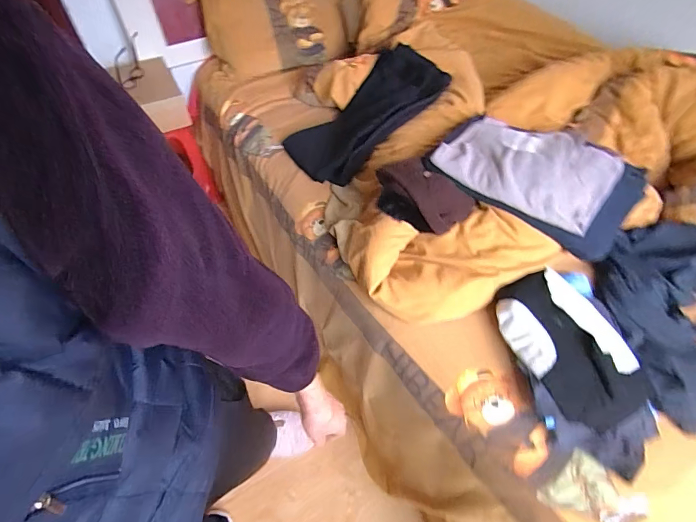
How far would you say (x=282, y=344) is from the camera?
37.8 centimetres

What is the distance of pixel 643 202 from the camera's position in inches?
37.22

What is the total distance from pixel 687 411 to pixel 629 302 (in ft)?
0.77

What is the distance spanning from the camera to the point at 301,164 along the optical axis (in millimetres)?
1193

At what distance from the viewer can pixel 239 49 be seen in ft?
4.64

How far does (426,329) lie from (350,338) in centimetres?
23.8

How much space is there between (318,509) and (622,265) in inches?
39.28

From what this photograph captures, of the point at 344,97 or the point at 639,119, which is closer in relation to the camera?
the point at 639,119

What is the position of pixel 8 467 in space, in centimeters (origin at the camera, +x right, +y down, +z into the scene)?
(-11.8, 7.2, 13.6)

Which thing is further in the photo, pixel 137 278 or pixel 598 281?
pixel 598 281

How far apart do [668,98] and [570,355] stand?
0.82 meters

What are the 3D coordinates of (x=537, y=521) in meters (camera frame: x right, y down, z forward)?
(0.331, 0.457, 0.692)

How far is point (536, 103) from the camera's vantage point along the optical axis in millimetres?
1114

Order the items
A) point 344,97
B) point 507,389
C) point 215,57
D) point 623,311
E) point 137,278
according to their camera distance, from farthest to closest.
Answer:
1. point 215,57
2. point 344,97
3. point 623,311
4. point 507,389
5. point 137,278

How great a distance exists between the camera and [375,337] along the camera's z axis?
0.93 meters

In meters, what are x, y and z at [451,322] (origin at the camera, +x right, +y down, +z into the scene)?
(0.230, 0.137, 0.880)

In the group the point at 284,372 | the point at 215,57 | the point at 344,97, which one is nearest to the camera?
the point at 284,372

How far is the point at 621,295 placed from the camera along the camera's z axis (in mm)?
883

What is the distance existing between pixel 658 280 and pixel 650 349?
0.17 meters

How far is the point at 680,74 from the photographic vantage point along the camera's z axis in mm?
1089

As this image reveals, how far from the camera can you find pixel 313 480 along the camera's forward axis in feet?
3.72

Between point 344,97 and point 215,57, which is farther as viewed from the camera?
point 215,57

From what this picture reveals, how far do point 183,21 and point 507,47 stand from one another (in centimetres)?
120.3
